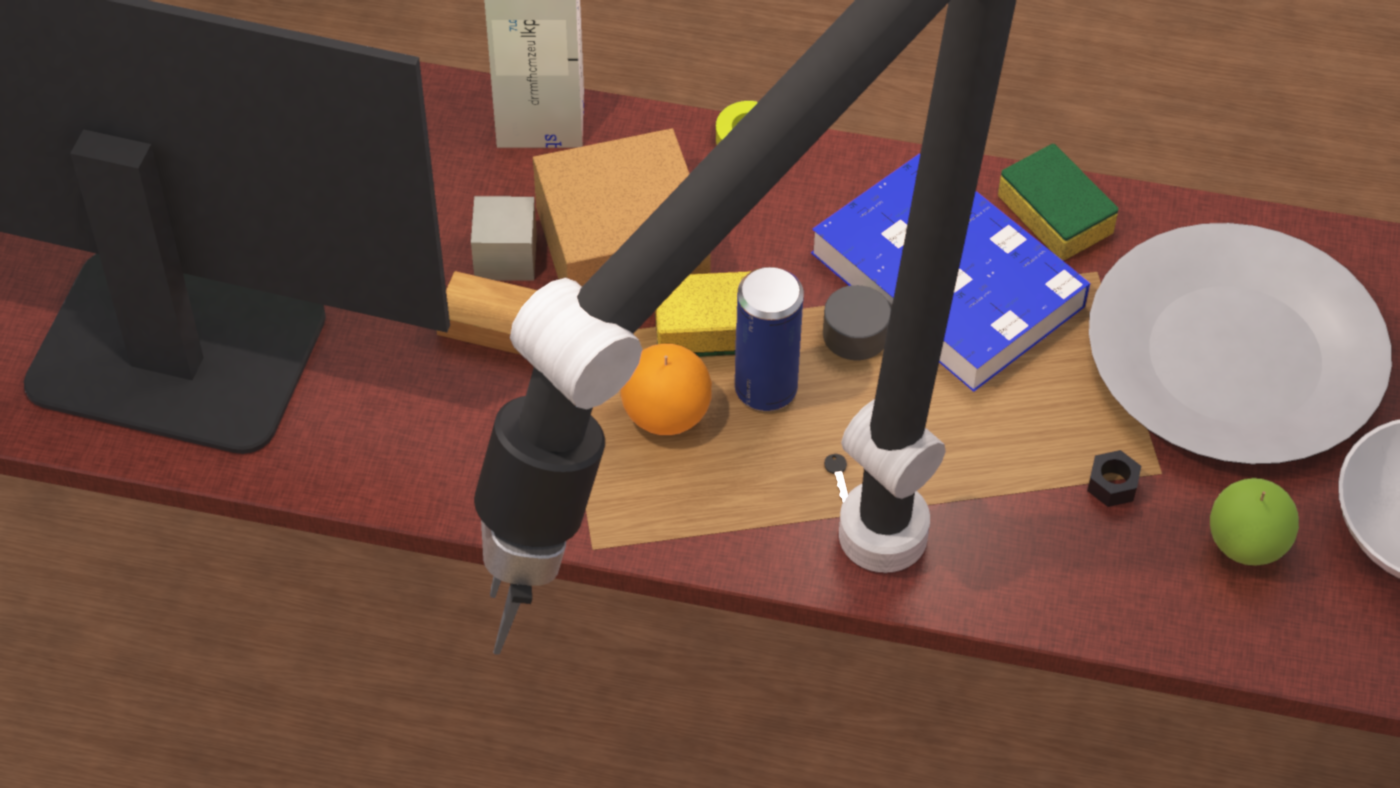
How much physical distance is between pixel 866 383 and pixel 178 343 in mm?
570

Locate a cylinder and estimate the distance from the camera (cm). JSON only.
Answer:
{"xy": [856, 322], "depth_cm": 219.1}

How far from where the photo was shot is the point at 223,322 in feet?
7.272

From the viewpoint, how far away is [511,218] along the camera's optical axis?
223.2 centimetres

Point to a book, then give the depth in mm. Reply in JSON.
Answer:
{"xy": [991, 283], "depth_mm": 2216}

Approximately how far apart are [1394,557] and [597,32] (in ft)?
5.140

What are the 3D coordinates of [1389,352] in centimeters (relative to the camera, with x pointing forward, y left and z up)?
(218.8, -57.7, 3.5)

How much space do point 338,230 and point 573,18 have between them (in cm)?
33.2

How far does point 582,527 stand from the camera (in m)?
2.110

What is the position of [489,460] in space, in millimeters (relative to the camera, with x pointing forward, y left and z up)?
(1619, 130, -41)

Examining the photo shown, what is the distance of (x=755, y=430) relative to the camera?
216.6 centimetres

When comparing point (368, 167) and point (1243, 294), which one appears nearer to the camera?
point (368, 167)

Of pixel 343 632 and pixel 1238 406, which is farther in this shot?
pixel 343 632

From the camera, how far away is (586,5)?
11.140ft

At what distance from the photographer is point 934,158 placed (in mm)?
1732

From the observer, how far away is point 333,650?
2.829 m

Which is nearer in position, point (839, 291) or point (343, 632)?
point (839, 291)

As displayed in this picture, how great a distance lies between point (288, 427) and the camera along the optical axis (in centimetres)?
216.6

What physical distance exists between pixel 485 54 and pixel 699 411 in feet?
4.343
